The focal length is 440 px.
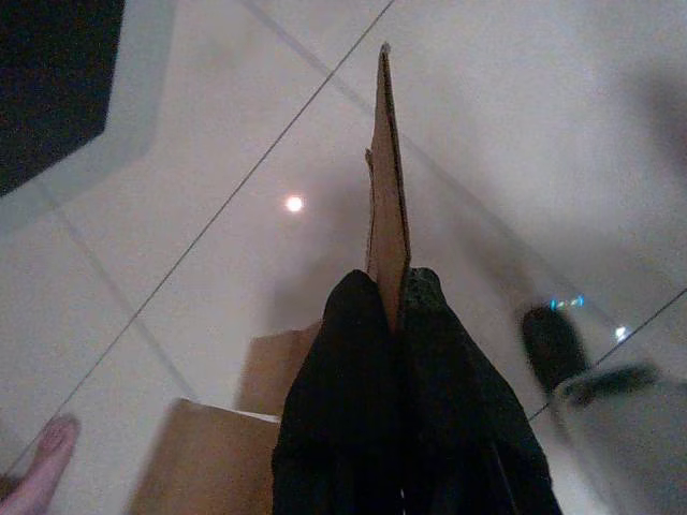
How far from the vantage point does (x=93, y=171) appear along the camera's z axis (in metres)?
0.87

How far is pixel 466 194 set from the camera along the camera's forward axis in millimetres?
619

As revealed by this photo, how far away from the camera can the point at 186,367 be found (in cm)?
76.7

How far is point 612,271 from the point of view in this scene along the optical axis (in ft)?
1.84

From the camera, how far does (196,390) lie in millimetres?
756

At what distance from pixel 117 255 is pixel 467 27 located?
72.6cm

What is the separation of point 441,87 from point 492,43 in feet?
0.30

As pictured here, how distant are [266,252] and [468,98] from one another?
390 millimetres

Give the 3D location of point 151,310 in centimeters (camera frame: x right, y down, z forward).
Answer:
(-35.8, 9.9, 79.8)

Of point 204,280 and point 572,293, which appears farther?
point 204,280

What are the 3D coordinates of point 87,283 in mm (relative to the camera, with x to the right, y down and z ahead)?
(-510, 54, 853)

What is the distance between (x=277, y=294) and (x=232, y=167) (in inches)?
9.22

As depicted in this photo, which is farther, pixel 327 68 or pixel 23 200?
pixel 23 200

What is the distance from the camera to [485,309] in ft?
1.99

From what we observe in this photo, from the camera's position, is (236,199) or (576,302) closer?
(576,302)

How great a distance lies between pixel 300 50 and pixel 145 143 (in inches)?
13.76

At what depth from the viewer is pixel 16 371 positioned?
35.54 inches

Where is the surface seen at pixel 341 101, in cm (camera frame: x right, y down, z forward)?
(-0.9, -24.3, 68.5)

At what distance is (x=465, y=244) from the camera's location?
0.62 metres

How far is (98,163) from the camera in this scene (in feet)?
2.84

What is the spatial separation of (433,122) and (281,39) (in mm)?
301
